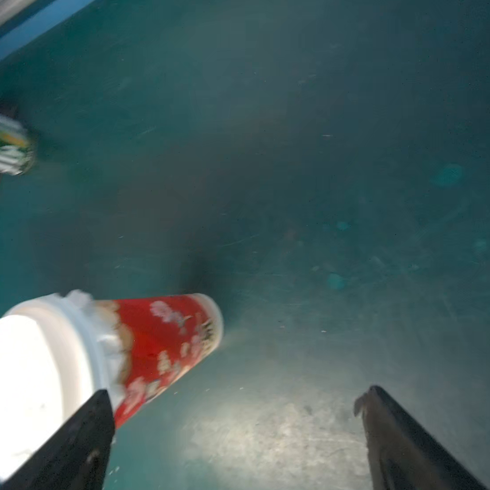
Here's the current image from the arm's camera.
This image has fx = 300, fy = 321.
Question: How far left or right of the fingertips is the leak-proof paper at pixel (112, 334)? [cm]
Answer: left 6.8 centimetres

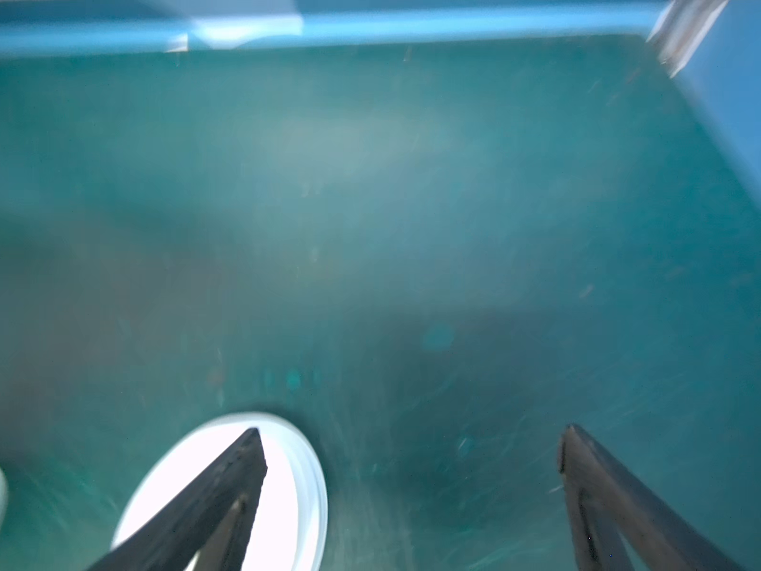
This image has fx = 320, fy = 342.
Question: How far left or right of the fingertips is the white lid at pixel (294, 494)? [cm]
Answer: left 5.1 centimetres

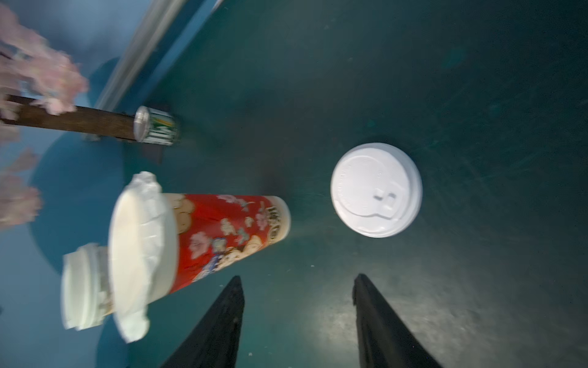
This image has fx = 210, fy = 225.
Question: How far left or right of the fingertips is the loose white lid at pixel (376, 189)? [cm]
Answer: right 8.0 centimetres

